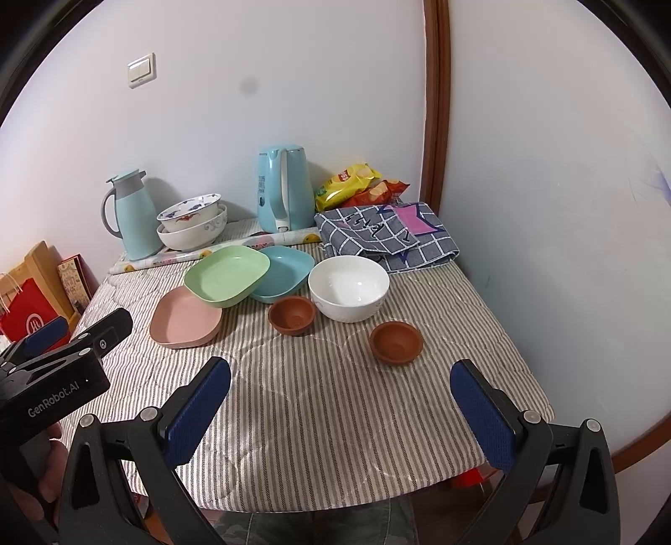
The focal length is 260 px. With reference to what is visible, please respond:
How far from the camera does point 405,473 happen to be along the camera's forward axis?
0.741 feet

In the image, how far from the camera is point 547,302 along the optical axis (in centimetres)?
37.7

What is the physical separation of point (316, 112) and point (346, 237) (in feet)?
1.280

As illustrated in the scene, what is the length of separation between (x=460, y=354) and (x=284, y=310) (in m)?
0.278

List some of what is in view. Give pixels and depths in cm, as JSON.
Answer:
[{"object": "white bowl", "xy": [349, 287], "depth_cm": 43.1}]

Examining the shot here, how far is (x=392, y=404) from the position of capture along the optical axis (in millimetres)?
296

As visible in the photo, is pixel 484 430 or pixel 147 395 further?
pixel 147 395

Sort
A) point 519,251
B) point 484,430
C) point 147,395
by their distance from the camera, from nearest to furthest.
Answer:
point 484,430 < point 147,395 < point 519,251

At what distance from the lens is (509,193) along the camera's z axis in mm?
437

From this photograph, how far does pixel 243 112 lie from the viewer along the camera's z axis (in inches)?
20.87

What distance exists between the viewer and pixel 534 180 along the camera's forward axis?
1.171ft

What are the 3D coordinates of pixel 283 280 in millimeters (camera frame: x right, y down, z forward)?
(-107, -10, 477)

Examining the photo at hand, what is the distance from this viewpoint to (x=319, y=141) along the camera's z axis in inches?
24.67

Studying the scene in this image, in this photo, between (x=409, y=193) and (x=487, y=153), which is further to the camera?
(x=409, y=193)

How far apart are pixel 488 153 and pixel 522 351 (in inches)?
17.85

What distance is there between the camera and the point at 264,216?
589mm

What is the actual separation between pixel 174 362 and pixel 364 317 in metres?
0.309

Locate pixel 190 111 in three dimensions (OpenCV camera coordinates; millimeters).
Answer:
(-400, -463, 484)
